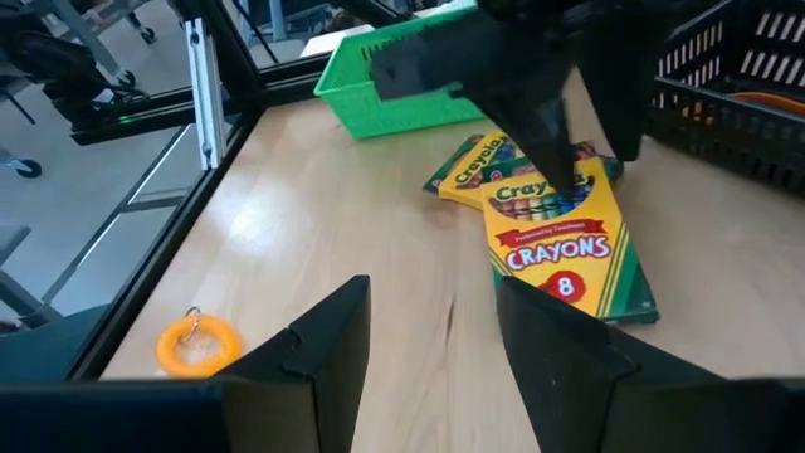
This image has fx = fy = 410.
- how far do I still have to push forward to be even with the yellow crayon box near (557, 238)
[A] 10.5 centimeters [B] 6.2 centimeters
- A
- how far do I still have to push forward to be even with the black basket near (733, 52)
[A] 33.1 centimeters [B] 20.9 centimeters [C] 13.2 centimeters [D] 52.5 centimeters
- B
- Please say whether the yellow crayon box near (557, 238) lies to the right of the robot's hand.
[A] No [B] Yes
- B
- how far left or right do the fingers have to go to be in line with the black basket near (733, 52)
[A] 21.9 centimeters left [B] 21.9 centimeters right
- B
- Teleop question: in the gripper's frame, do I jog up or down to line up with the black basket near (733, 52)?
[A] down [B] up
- B
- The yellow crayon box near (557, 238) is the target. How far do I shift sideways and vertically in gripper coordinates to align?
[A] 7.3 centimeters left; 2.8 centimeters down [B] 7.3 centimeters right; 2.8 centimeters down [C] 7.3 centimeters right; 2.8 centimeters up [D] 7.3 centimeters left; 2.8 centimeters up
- B
